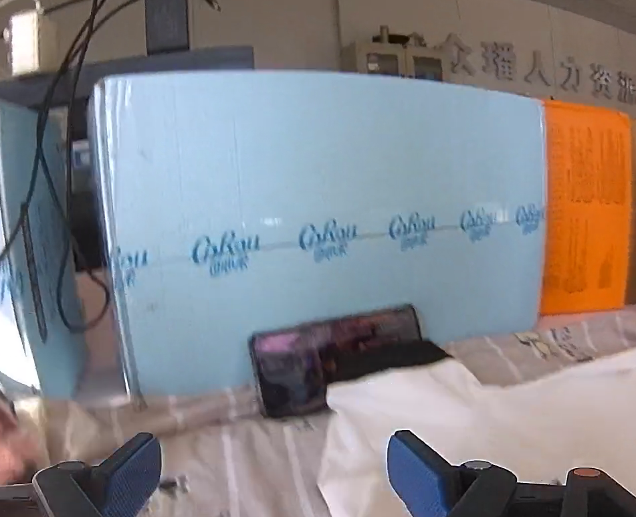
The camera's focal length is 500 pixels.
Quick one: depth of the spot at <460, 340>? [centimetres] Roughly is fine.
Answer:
49 cm
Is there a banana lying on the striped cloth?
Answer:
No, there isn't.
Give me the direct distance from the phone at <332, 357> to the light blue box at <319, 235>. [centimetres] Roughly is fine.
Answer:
10 cm
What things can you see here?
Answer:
Light blue boxes, an orange panel, a phone, white fabric, a striped sheet, black cables, a cabinet and wall lettering.
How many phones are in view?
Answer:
There is one phone.
